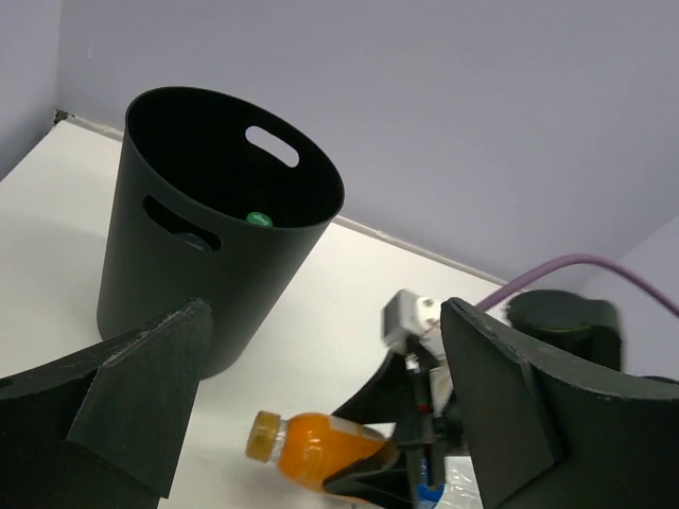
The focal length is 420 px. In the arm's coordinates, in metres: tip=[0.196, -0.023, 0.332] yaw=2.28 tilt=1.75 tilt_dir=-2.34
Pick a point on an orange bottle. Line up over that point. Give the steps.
Orange bottle: pixel (312, 445)
Going straight down, the gripper lands: below the image
Offset right in the image ~ 0.084 m
Offset up in the image ~ 0.058 m
Image right, in the arm's axes = (cos(yaw), sin(yaw)) = (cos(2.28), sin(2.28)) = (-0.651, 0.759)
Image up, in the arm's axes = (-sin(yaw), cos(yaw)) = (-0.759, -0.651)
Move = offset right * image right + offset up * image up = 0.084 * (-0.651, 0.759) + 0.058 * (-0.759, -0.651) = (-0.099, 0.026) m
Goal = tip + move = (0.196, -0.023) + (-0.099, 0.026) = (0.097, 0.003) m
Length of the move = sqrt((-0.099)**2 + 0.026**2) = 0.102 m
Lined up before the move (within 0.02 m)? 0.102 >= 0.02, so no
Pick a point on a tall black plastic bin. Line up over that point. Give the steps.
Tall black plastic bin: pixel (218, 223)
Going straight down, the gripper lands: below the image
Offset right in the image ~ -0.047 m
Offset up in the image ~ 0.136 m
Image right, in the arm's axes = (cos(yaw), sin(yaw)) = (cos(2.28), sin(2.28)) = (-0.651, 0.759)
Image up, in the arm's axes = (-sin(yaw), cos(yaw)) = (-0.759, -0.651)
Move = offset right * image right + offset up * image up = -0.047 * (-0.651, 0.759) + 0.136 * (-0.759, -0.651) = (-0.073, -0.124) m
Goal = tip + move = (0.196, -0.023) + (-0.073, -0.124) = (0.123, -0.147) m
Length of the move = sqrt((-0.073)**2 + (-0.124)**2) = 0.144 m
Lined up before the move (within 0.02 m)? 0.144 >= 0.02, so no
